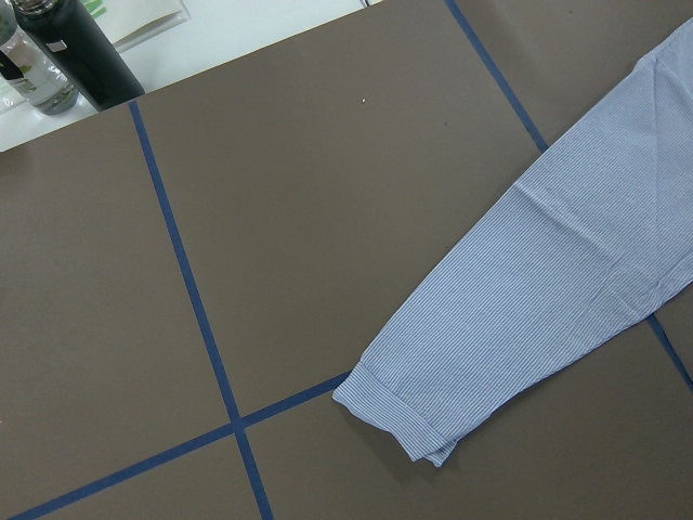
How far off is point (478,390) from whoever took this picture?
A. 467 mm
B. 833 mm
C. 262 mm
A
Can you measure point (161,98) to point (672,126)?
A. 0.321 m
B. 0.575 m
B
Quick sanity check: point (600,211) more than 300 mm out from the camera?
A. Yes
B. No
A
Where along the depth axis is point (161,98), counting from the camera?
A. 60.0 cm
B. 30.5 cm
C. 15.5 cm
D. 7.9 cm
A
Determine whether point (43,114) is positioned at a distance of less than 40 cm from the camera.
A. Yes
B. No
B
